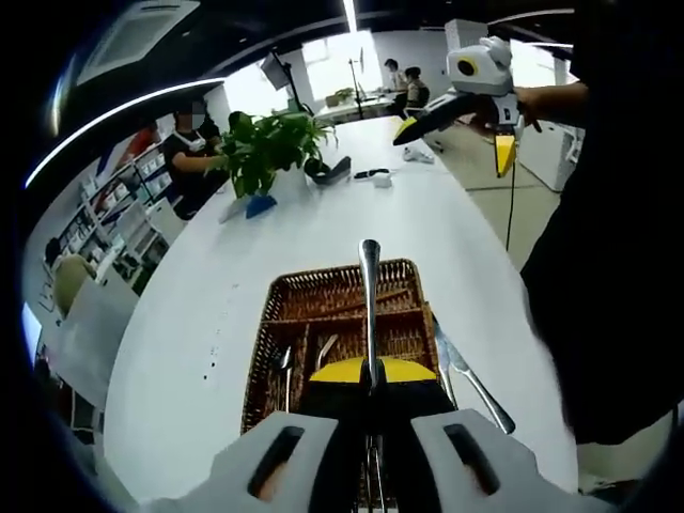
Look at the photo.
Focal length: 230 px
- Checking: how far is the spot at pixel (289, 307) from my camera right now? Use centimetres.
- 39.1 centimetres
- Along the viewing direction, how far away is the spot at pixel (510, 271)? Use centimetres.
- 35.7 centimetres
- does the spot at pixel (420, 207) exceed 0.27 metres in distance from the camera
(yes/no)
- yes
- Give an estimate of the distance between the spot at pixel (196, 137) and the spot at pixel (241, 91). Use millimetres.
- 4628 millimetres
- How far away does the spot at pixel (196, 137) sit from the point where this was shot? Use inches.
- 37.1 inches
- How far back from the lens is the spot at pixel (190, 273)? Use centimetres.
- 55.2 centimetres
